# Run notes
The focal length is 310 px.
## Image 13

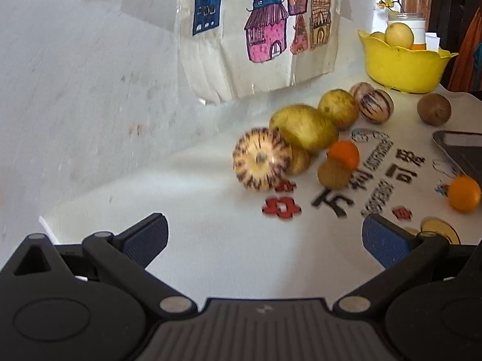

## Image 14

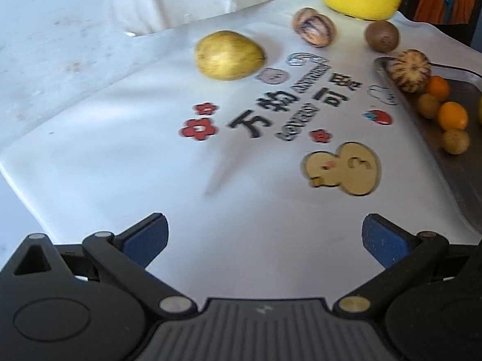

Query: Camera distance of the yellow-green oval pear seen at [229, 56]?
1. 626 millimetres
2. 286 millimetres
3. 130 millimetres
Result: 2
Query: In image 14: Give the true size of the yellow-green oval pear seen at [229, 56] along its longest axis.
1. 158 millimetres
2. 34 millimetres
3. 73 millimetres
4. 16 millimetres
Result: 3
